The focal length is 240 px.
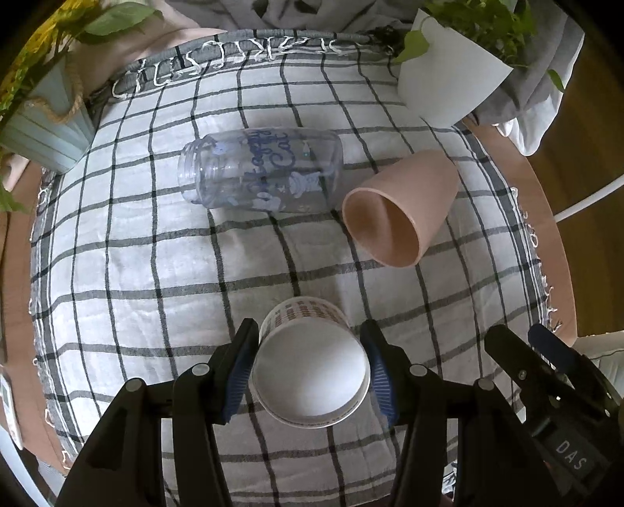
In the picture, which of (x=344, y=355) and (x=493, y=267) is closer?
(x=344, y=355)

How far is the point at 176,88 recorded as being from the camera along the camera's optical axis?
24.3 cm

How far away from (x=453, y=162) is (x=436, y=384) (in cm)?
29.3

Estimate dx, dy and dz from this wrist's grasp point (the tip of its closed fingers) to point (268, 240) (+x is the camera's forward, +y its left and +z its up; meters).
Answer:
(0.068, 0.034, 0.055)

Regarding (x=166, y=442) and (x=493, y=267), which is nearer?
(x=166, y=442)

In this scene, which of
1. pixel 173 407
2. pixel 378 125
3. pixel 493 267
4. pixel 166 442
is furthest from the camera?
pixel 378 125

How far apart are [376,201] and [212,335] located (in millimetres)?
178

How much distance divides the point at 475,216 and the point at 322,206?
199mm

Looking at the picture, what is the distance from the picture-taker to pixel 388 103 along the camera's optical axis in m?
0.267

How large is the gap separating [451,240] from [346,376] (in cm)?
20.1

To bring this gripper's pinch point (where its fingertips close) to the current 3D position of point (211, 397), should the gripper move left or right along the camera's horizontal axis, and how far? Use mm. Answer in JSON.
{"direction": "left", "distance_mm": 33}

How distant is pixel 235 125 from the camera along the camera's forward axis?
228 millimetres

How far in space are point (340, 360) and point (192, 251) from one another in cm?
15.8

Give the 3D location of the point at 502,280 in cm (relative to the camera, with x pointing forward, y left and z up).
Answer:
(22.0, -23.5, -1.9)

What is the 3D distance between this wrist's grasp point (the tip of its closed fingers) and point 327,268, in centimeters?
7.9

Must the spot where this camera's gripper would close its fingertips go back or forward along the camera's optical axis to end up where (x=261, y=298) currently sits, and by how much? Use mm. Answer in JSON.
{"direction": "forward", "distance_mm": 59}

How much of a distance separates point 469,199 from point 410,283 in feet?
0.488

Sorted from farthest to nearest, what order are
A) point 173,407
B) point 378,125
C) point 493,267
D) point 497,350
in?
point 378,125
point 493,267
point 497,350
point 173,407

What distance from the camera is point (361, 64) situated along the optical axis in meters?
0.284

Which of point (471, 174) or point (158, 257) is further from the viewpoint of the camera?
point (471, 174)

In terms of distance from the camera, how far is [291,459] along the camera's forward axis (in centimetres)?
15.7

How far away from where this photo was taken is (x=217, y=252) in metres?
0.194

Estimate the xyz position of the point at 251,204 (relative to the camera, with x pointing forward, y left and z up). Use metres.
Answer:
(0.173, 0.043, 0.045)

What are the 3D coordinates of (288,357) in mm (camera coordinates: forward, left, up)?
(97, 9, -39)

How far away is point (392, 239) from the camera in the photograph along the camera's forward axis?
198 millimetres

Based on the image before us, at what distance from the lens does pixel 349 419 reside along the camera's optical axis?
172mm

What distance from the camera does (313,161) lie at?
15.2 cm
